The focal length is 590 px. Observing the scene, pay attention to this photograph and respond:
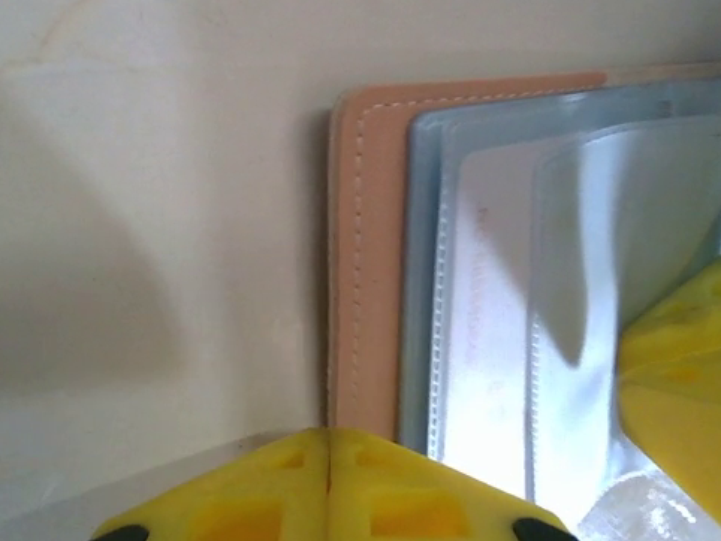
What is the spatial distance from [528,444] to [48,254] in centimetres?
10.0

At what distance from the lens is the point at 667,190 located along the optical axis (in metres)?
0.128

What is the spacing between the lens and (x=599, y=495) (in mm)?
153

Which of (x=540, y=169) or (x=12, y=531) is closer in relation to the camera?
(x=12, y=531)

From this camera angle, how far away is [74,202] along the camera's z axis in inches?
2.80

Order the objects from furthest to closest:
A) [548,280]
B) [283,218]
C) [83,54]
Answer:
[548,280], [283,218], [83,54]

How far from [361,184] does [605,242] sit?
6.0cm

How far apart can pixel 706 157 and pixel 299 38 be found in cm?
10.0

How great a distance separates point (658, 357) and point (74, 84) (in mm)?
126

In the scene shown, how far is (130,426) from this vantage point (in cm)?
8.4

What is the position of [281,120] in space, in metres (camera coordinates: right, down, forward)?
(-0.011, -0.022, 0.083)

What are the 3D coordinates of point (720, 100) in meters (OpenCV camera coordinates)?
(0.078, -0.037, 0.130)

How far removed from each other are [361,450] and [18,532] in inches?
1.93

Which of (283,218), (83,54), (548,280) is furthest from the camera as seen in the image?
(548,280)

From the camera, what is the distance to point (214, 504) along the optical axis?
0.070m

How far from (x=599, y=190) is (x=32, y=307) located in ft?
0.326

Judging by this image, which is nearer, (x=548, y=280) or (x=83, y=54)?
(x=83, y=54)

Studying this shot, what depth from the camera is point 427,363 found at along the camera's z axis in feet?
0.338

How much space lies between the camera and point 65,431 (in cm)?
7.9

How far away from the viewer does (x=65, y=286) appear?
73 mm

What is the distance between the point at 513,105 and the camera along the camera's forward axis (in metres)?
0.096

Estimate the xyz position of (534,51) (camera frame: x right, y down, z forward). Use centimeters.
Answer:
(3.1, -3.9, 10.5)
